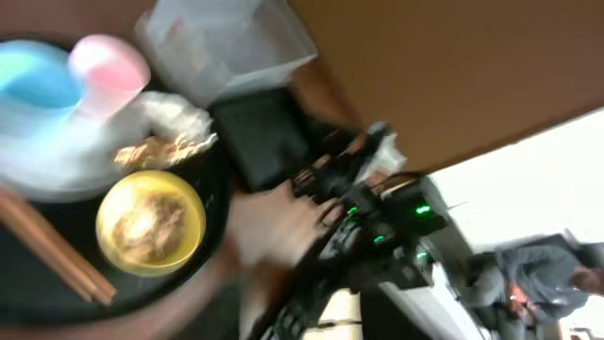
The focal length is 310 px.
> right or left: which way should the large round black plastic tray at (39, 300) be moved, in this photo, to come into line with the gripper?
right
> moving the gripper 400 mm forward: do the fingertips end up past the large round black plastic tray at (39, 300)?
yes
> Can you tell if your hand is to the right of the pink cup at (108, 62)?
yes
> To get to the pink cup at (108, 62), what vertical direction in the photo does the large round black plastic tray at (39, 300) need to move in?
up
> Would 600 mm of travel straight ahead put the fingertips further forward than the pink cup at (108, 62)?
yes
